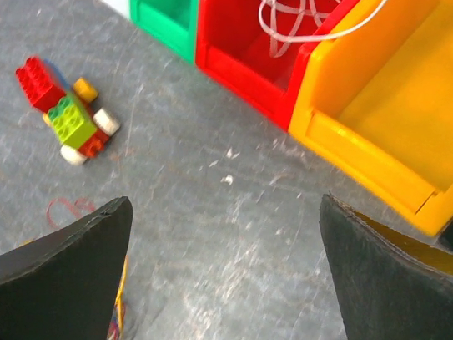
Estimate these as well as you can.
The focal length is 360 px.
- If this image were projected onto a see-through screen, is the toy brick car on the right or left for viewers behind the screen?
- right
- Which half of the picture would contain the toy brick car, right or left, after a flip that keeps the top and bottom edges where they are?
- right
